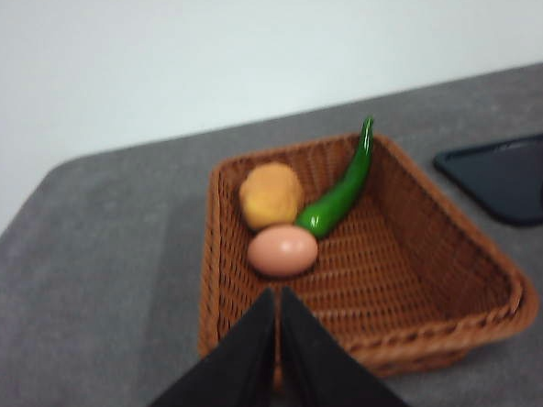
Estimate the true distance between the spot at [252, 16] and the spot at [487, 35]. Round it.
16 in
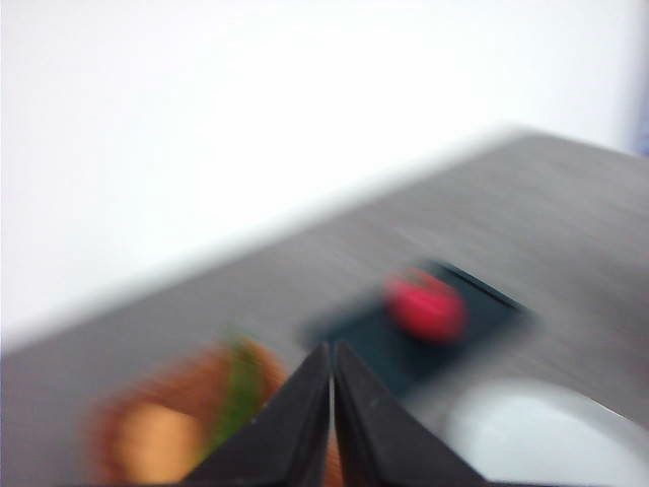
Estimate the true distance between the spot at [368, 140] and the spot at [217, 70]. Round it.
13 in
